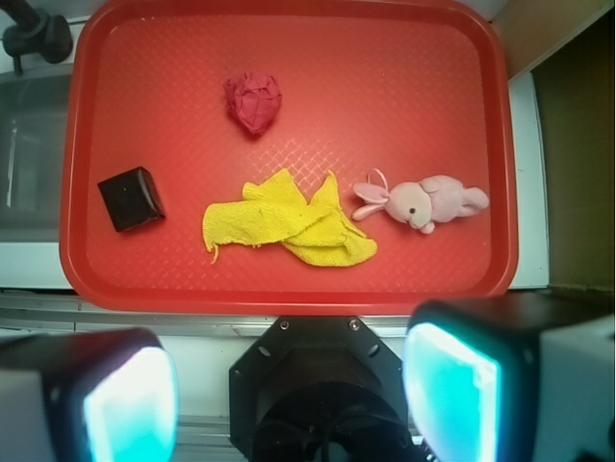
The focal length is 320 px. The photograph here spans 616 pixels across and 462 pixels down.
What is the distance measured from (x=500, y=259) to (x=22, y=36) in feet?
1.59

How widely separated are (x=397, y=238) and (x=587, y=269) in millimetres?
180

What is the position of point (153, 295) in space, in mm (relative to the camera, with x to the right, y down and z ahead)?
(-119, 52, 269)

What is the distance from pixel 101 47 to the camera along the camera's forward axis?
0.946 feet

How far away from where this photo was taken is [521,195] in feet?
1.00

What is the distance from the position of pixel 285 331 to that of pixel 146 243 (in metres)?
0.14

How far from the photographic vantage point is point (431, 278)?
281 millimetres

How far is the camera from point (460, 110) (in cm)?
29.3

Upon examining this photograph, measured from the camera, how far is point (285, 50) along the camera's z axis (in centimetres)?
29.2

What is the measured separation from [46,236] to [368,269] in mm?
301

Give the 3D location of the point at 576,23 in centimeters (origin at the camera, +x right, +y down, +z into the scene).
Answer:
(22.1, -16.5, 21.0)

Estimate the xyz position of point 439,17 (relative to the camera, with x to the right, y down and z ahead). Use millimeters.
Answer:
(145, -215, 295)

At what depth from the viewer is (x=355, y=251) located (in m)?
0.26

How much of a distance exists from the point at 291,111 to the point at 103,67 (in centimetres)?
18.6

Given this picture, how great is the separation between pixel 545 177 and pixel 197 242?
0.35m

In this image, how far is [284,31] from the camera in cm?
29.4

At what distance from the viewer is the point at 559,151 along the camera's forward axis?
291mm

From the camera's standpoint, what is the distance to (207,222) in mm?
259
